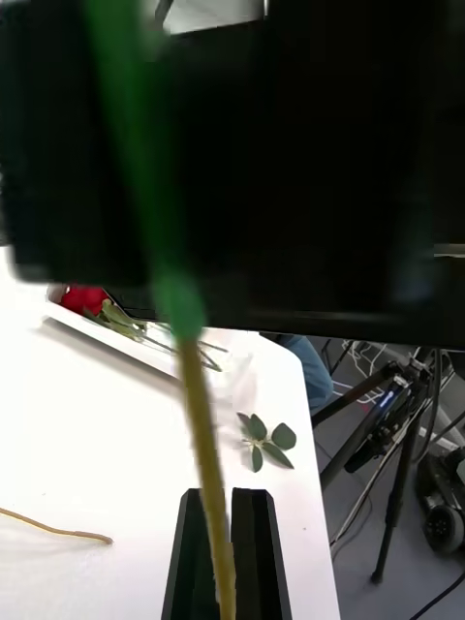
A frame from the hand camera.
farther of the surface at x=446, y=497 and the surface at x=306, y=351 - The surface at x=446, y=497.
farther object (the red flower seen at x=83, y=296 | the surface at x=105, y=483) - The red flower seen at x=83, y=296.
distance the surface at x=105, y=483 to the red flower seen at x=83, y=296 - 31.8 cm.
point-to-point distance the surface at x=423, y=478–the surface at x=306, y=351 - 121.2 cm.
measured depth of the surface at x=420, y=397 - 108.1 cm.
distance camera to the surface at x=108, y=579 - 33.1 cm.
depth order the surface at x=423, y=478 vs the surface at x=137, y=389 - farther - The surface at x=423, y=478.
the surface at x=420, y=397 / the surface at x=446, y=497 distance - 125.1 cm.
